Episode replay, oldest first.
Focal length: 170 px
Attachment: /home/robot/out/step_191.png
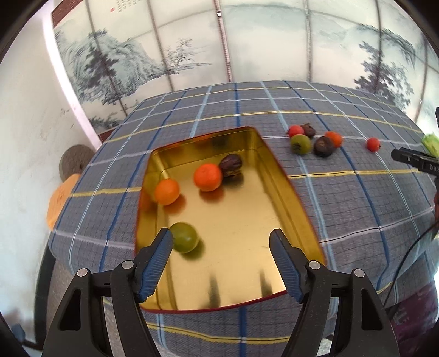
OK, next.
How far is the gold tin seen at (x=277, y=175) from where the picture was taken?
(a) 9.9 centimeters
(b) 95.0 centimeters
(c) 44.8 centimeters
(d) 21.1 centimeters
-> d
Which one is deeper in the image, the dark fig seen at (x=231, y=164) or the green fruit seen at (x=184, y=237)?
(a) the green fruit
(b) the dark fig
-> b
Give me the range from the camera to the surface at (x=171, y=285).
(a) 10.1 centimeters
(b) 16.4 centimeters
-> b
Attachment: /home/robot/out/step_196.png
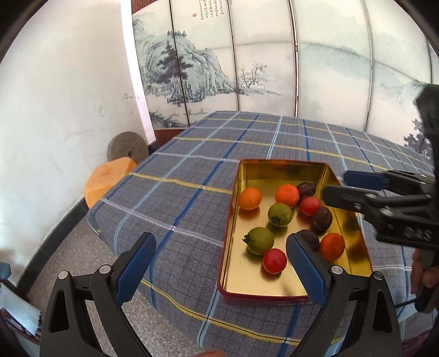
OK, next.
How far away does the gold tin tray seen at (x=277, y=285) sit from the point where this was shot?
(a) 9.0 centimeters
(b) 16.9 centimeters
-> b
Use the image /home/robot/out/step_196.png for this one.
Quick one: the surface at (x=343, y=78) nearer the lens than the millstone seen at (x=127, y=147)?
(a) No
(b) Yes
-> b
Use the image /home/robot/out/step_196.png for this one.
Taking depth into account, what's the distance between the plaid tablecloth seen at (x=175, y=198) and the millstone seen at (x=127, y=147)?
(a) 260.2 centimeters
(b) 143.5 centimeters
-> b
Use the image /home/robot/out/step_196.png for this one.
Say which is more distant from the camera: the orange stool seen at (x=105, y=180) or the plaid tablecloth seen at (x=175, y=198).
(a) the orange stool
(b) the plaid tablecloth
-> a
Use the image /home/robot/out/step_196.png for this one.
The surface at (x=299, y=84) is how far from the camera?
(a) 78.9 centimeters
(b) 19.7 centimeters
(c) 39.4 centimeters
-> a
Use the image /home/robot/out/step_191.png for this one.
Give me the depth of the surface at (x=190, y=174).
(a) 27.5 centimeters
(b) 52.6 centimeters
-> a
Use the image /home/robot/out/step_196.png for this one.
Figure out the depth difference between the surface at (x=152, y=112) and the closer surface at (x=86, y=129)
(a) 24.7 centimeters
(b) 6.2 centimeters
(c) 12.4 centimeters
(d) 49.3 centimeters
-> d
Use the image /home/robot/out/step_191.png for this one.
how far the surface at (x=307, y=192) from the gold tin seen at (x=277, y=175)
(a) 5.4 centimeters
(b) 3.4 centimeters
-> a
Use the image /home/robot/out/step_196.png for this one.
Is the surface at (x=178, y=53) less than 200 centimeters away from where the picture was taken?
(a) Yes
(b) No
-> a
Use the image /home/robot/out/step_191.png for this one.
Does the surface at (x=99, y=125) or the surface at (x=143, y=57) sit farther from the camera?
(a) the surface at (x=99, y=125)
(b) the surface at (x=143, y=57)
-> a
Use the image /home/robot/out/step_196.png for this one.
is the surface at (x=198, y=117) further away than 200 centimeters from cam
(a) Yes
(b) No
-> b
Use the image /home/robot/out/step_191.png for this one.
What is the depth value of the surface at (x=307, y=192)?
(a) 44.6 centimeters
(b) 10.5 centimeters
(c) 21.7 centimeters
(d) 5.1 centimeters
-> c
